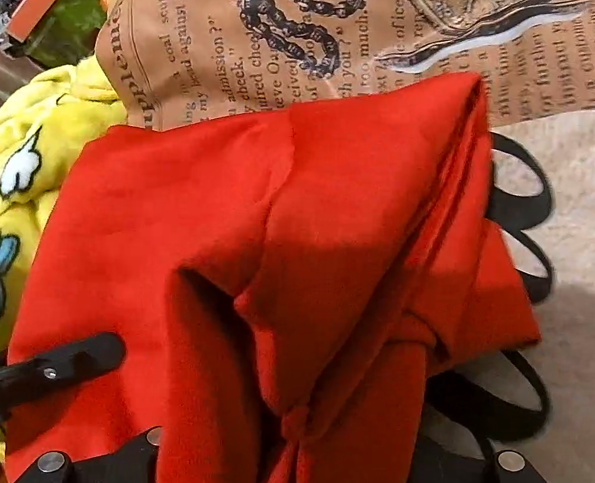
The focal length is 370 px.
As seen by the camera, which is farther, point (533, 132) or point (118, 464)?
point (533, 132)

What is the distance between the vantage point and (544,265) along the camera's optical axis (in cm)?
8.6

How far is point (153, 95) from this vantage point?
0.17 metres

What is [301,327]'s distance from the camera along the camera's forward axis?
0.07m

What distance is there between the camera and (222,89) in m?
0.16

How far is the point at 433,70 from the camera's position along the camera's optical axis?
130 millimetres

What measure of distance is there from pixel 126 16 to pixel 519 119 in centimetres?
18.0

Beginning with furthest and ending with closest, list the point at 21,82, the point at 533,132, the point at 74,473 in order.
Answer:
1. the point at 21,82
2. the point at 533,132
3. the point at 74,473

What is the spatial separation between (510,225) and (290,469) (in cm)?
9.1

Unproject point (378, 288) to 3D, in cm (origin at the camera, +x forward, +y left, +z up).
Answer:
(8.1, -1.8, -1.0)

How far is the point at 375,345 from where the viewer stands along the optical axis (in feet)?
0.24

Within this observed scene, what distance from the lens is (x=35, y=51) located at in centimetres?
91.9

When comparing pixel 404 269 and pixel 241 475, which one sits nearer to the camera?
pixel 241 475

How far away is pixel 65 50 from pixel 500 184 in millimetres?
1335

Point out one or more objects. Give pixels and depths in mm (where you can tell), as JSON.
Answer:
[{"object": "red cloth", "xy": [227, 217]}, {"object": "brown newsprint-patterned pillow", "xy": [405, 5], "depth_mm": 130}]

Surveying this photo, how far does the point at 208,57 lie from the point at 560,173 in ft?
0.50

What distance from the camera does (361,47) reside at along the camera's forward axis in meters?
0.14

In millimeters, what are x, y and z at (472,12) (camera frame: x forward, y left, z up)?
(122, -76, 100)
